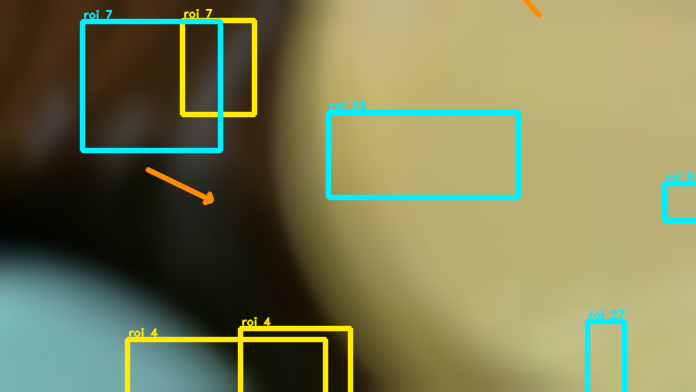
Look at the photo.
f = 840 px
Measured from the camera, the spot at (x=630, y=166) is 9.0 in away.
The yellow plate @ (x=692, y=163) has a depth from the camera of 8.9 in.
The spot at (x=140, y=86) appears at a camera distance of 10.1 in.
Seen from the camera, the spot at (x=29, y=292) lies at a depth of 9.9 in.
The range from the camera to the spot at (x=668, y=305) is 9.0 in.
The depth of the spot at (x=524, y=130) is 9.2 in.
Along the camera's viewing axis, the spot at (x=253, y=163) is 9.9 in out.
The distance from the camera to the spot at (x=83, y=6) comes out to 10.2 in.
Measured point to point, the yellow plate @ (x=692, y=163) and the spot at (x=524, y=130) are 1.5 in apart.
